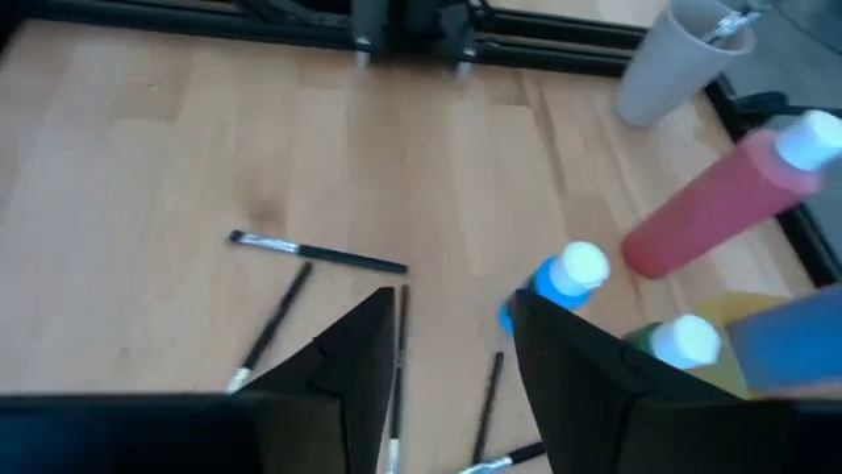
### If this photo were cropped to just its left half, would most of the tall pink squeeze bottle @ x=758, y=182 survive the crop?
no

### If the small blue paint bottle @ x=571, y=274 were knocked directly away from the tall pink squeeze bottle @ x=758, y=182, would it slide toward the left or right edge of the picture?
left

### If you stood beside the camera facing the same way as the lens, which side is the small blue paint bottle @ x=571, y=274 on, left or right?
right

